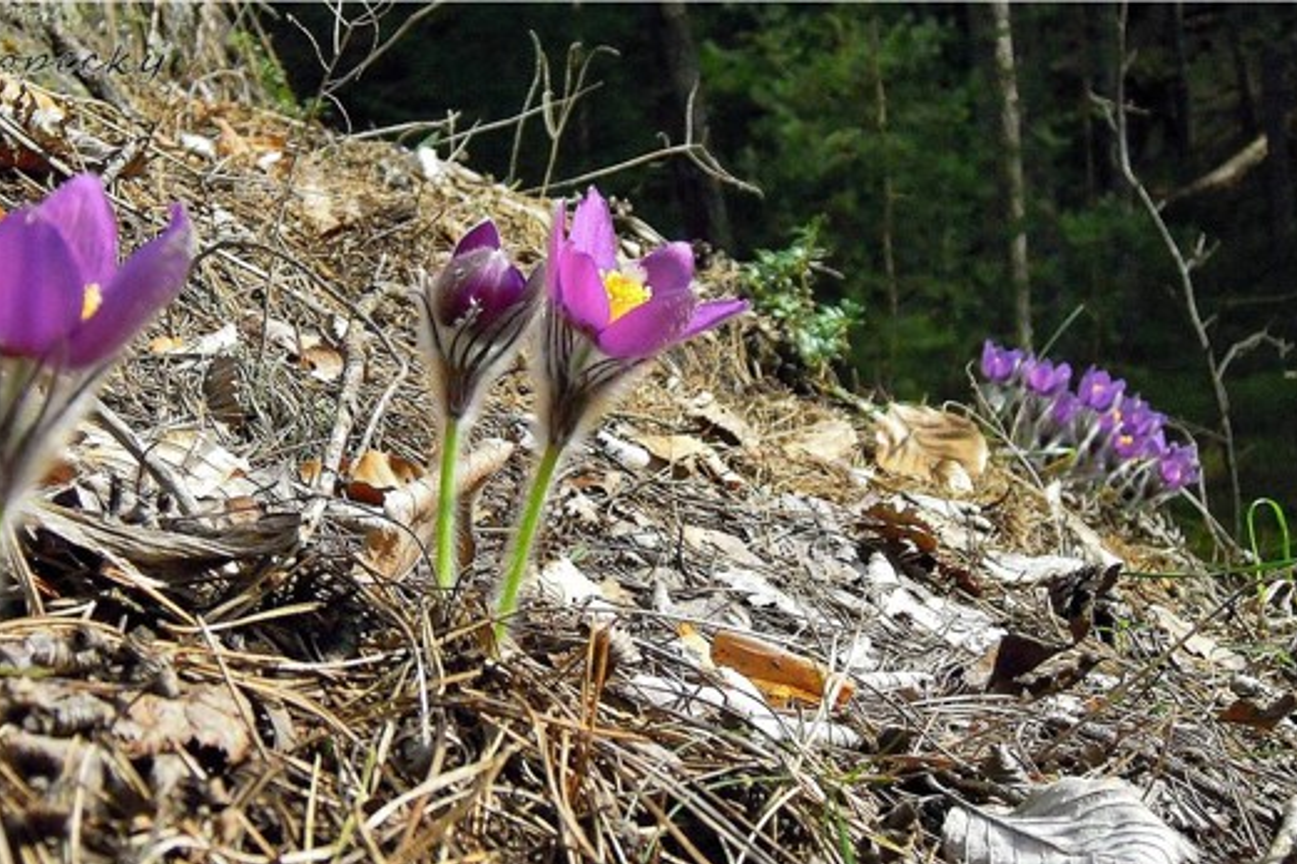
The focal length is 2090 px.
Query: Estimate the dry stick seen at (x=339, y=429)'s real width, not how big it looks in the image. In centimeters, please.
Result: 0.5 centimeters
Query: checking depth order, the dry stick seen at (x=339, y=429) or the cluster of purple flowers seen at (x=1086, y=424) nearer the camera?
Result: the dry stick
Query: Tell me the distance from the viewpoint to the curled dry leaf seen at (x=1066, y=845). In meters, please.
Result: 0.497 meters
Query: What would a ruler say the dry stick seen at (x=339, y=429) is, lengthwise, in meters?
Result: 0.071 meters
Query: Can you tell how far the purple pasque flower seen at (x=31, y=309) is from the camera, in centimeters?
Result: 38.7 centimeters
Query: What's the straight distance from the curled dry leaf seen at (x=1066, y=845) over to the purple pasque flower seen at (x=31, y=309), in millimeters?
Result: 273 millimeters
